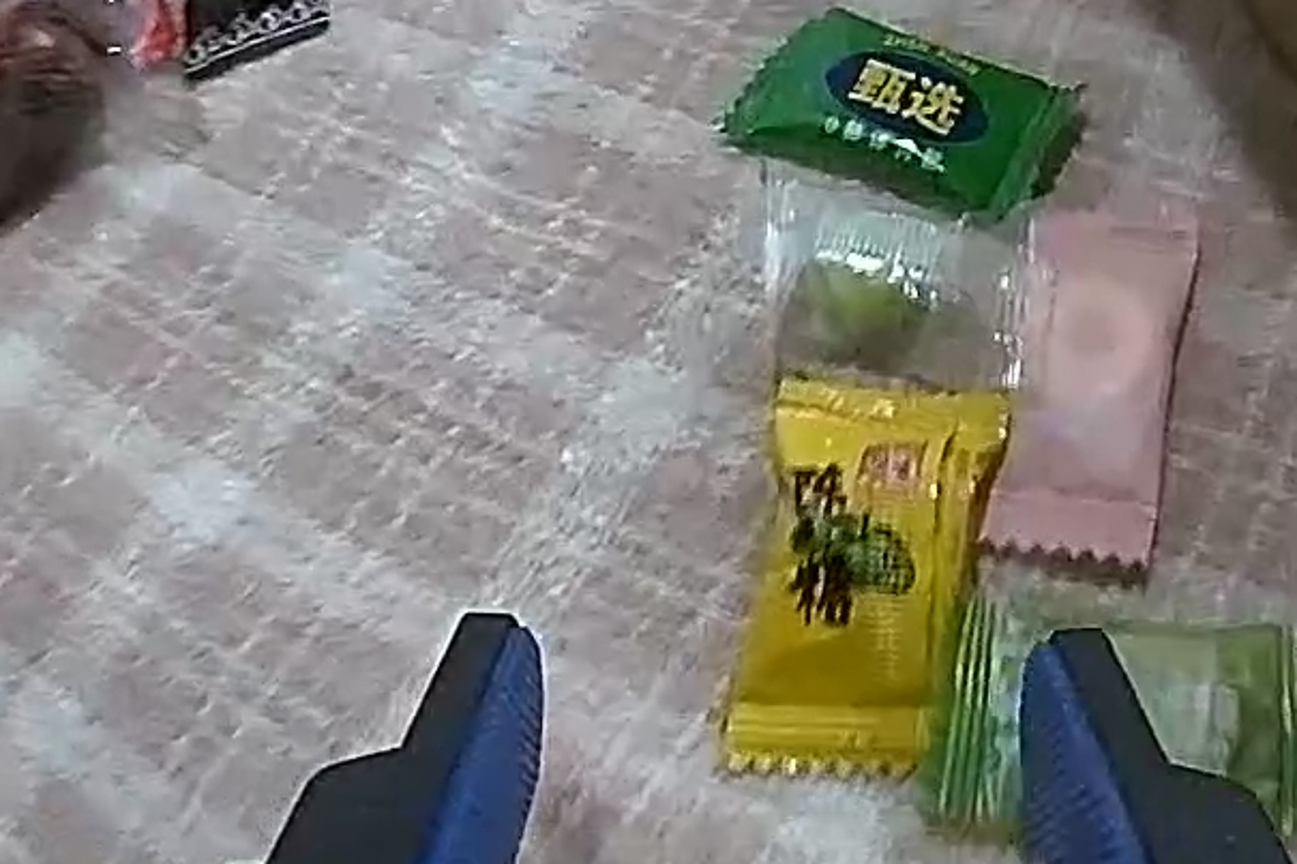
Question: Suppose the yellow candy packet near [884, 470] gets bumped rightward in the photo. Does that move it toward the centre?
Answer: No.

Question: If the robot kept only the right half of the image, would the yellow candy packet near [884, 470] still be visible?
Answer: Yes.

